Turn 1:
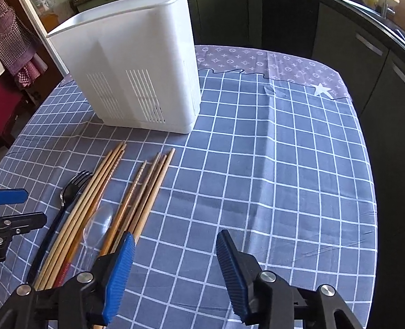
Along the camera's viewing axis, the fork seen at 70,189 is 21.6cm out.
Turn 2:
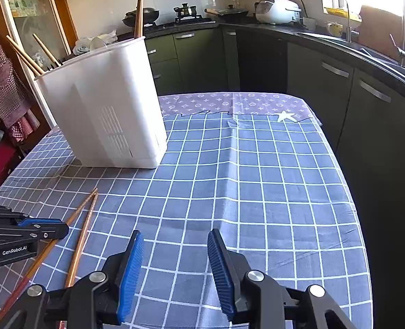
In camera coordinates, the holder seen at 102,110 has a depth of 21.3cm.
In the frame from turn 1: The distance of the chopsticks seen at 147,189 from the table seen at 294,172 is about 16.0cm.
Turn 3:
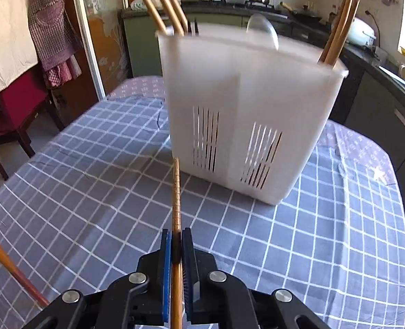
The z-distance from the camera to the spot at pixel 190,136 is 20.4cm.
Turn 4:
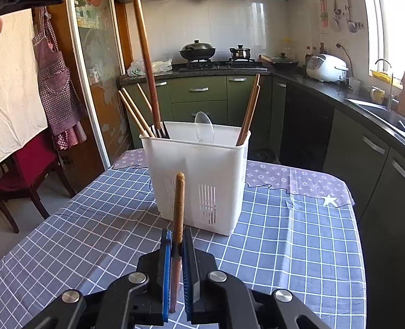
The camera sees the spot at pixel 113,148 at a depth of 150.6cm.
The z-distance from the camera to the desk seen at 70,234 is 32.6cm.
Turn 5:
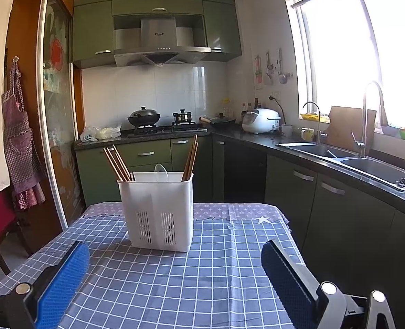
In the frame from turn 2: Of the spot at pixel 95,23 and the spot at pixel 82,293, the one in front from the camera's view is the spot at pixel 82,293.
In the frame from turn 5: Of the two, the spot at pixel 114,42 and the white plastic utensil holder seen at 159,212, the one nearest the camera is the white plastic utensil holder seen at 159,212.
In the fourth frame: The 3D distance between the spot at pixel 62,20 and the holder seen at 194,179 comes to 131.9cm.
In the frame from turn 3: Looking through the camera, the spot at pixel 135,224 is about 20.1cm away.
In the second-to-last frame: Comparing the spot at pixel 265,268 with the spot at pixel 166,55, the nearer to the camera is the spot at pixel 265,268.
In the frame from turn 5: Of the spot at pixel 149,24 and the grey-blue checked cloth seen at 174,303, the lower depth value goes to the grey-blue checked cloth seen at 174,303.
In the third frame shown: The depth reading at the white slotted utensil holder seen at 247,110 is 15.7cm.
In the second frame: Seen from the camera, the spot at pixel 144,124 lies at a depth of 22.4cm.
